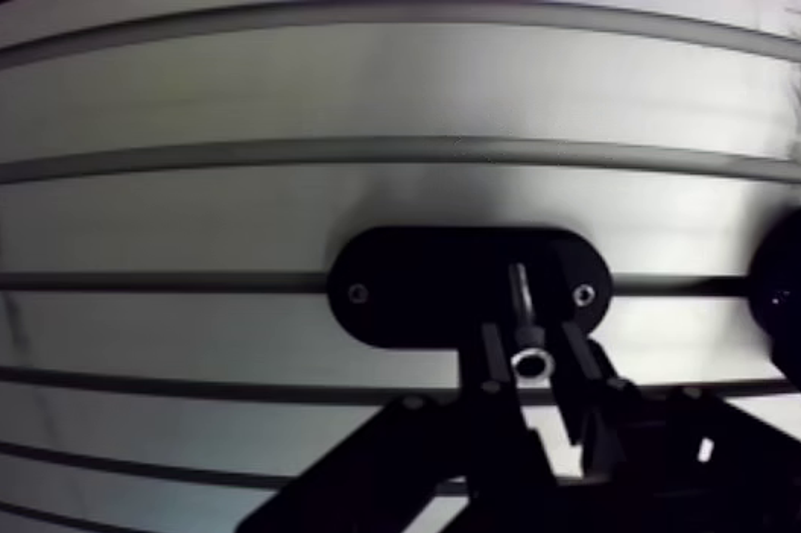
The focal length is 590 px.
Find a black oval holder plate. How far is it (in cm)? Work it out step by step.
Pixel: (417, 283)
Edge pixels: (327, 287), (611, 287)
Span in pixels = 611 - 327 = 284 px
Physical span ≈ 10.3 cm
Distance from the camera = focal length · physical span / span in pixels = 590 · 10.3 / 284 = 21.4 cm
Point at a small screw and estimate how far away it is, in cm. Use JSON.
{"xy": [582, 292], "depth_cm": 20.9}
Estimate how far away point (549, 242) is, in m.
0.203
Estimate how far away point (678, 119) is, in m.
0.193
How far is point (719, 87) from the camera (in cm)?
18.8
